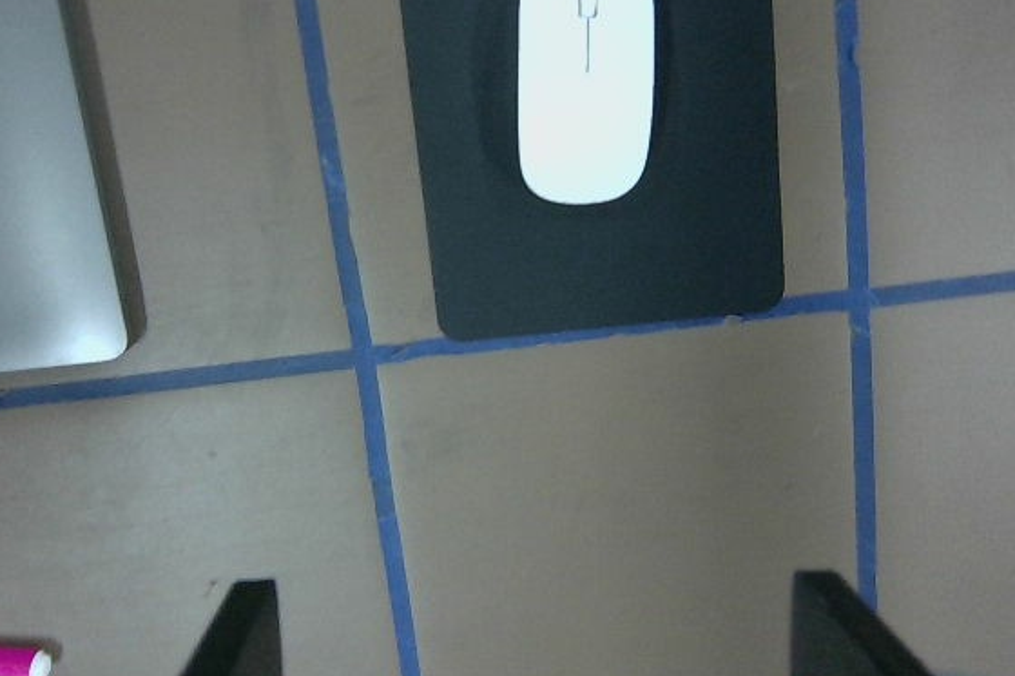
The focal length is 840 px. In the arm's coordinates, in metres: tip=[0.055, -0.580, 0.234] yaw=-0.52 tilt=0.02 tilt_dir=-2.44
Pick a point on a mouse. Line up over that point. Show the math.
Mouse: at (586, 17)
Going straight down, the gripper lands at: (497, 344)
Error right in the picture ~ 0.040 m
Error up in the picture ~ 0.145 m
Picture right, in the arm's axes = (cos(yaw), sin(yaw)) = (cos(-0.52), sin(-0.52)) = (0.868, -0.497)
Picture up, in the arm's axes = (-sin(yaw), cos(yaw)) = (0.497, 0.868)
Move = error right * picture right + error up * picture up = 0.040 * (0.868, -0.497) + 0.145 * (0.497, 0.868) = (0.107, 0.106) m
Target = tip + move = (0.055, -0.580) + (0.107, 0.106) = (0.162, -0.474) m
Length of the move = sqrt(0.107**2 + 0.106**2) = 0.151 m
Lined up to begin with (within 0.02 m)? 0.151 >= 0.02, so no
